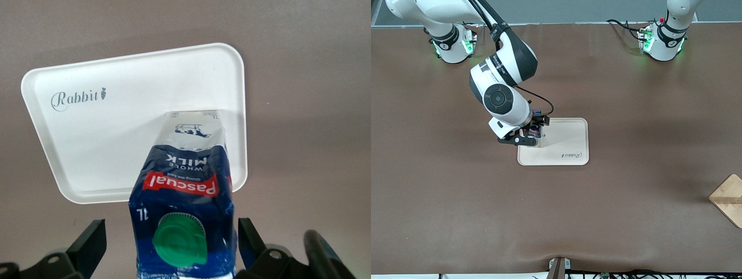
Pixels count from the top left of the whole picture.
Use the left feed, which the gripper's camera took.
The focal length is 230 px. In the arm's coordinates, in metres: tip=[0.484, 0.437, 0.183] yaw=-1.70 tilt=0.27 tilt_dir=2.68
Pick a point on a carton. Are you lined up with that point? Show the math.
Carton: at (183, 192)
Where the gripper would land: (172, 222)
Gap right in the image ~ 0.008 m
Gap up in the image ~ 0.025 m
Image right, in the arm's axes = (cos(yaw), sin(yaw)) = (cos(-1.70), sin(-1.70)) = (-0.129, -0.992)
Image up, in the arm's axes = (-sin(yaw), cos(yaw)) = (0.992, -0.129)
Move = gap right * image right + gap up * image up = 0.008 * (-0.129, -0.992) + 0.025 * (0.992, -0.129) = (0.024, -0.011) m
Target = tip + move = (0.484, 0.437) + (0.024, -0.011) = (0.508, 0.426) m
Distance to move = sqrt(0.024**2 + (-0.011)**2) = 0.026 m
Lined up (within 0.02 m)? 0.026 >= 0.02, so no
